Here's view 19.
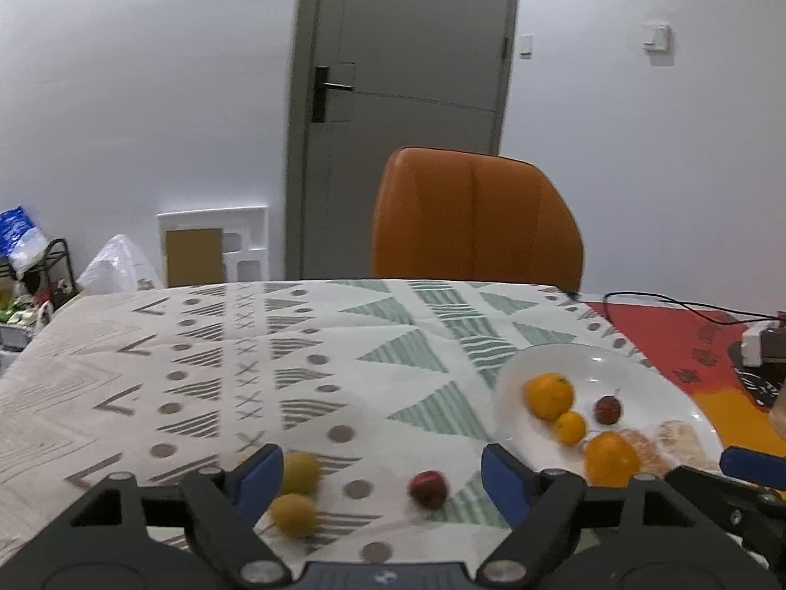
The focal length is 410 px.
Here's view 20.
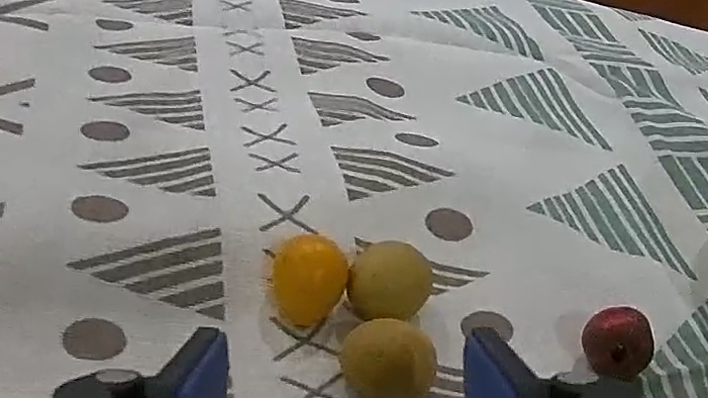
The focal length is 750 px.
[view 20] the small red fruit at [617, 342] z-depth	23 cm
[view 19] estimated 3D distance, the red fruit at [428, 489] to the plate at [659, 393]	24 cm
